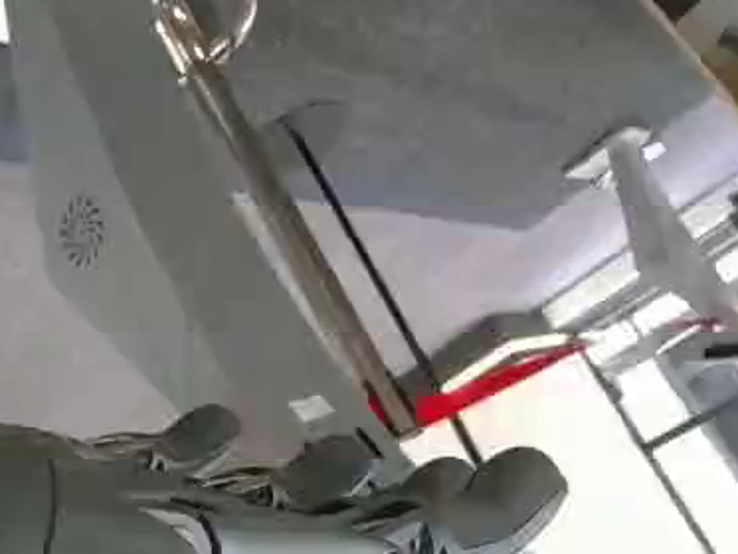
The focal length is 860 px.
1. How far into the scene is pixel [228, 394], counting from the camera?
97.0 cm.
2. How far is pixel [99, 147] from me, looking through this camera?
106.0 cm.
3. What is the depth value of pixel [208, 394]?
98.3 cm.
